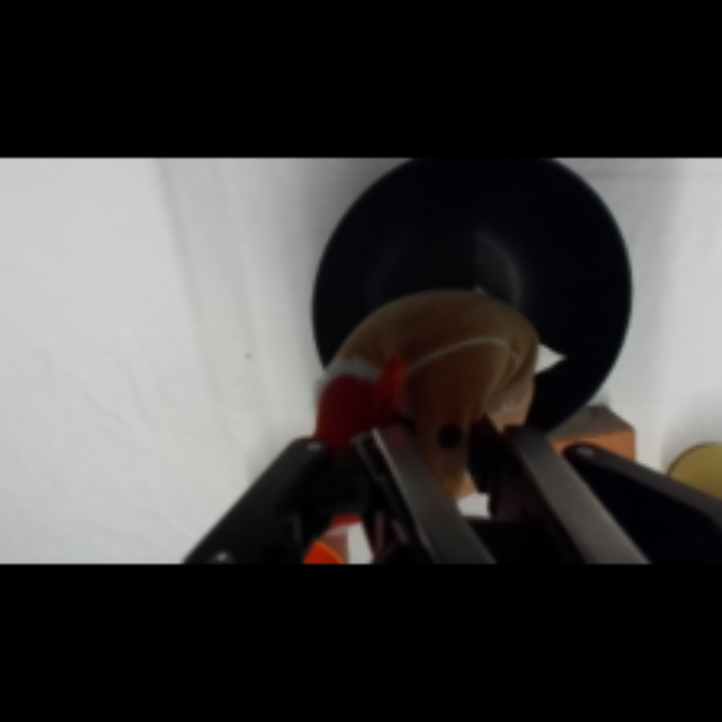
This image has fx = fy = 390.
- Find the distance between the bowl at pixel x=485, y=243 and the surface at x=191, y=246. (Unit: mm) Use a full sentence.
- The direct distance between the bowl at pixel x=485, y=243 and the surface at x=191, y=246 works out to 202 mm.
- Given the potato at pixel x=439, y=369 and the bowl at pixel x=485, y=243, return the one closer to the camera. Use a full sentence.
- In this photo, of the potato at pixel x=439, y=369 and the bowl at pixel x=485, y=243, the one closer to the camera is the potato.
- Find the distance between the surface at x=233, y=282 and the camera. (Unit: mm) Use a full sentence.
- The surface at x=233, y=282 is at a depth of 278 mm.
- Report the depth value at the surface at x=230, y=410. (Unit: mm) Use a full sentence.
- The surface at x=230, y=410 appears at a camera distance of 307 mm.
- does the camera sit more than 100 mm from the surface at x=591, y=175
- Yes.
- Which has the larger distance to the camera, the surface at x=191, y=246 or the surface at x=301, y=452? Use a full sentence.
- Of the surface at x=191, y=246 and the surface at x=301, y=452, the camera is farther from the surface at x=191, y=246.
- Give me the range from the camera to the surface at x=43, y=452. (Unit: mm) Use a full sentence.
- The surface at x=43, y=452 has a depth from the camera of 326 mm.
